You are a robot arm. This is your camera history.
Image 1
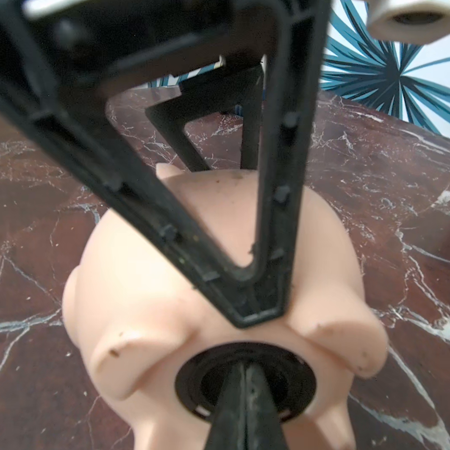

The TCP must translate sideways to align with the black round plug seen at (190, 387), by 1.6 cm to the left.
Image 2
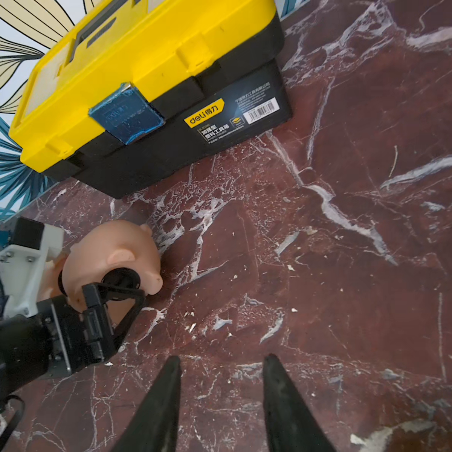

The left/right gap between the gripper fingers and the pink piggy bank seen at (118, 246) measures 12.0 cm to the left.
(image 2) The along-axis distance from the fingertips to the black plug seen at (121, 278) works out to 16.8 cm.
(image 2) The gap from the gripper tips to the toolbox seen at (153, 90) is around 25.4 cm.
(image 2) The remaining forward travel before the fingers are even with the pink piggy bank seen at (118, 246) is 19.0 cm.
